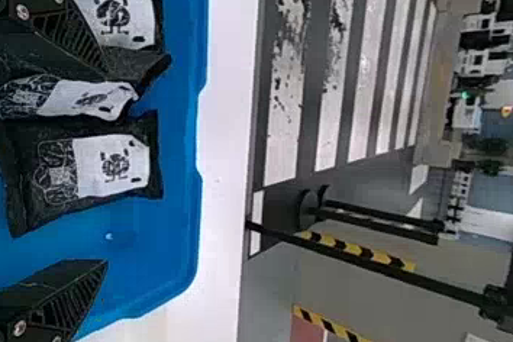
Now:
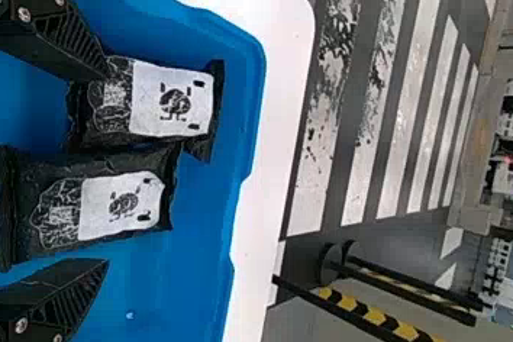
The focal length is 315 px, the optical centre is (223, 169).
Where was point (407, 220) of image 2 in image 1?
[377, 161]
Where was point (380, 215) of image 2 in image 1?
[351, 158]
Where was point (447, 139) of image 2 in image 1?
[409, 81]
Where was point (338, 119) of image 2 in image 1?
[303, 66]
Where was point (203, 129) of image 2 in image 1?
[149, 40]
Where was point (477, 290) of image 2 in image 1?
[442, 219]
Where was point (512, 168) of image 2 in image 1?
[469, 103]
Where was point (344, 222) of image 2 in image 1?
[317, 168]
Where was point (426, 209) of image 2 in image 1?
[394, 149]
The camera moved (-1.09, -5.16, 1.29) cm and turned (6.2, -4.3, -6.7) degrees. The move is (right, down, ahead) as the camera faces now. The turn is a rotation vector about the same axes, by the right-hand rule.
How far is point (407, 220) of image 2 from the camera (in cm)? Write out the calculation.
Match in image 1: (377, 161)
Lens distortion: small
Without the rotation = (377, 161) rotated by (-6.2, 4.3, 6.7) degrees = (406, 216)
Parallax in y = 216 − 220 = -4 px, too small to triangulate
Estimated depth ≈ 369.4 cm
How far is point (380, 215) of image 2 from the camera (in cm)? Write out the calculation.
Match in image 1: (351, 158)
Lens distortion: small
Without the rotation = (351, 158) rotated by (-6.2, 4.3, 6.7) degrees = (379, 209)
Parallax in y = 209 − 215 = -6 px, too small to triangulate
Estimated depth ≈ 298.8 cm
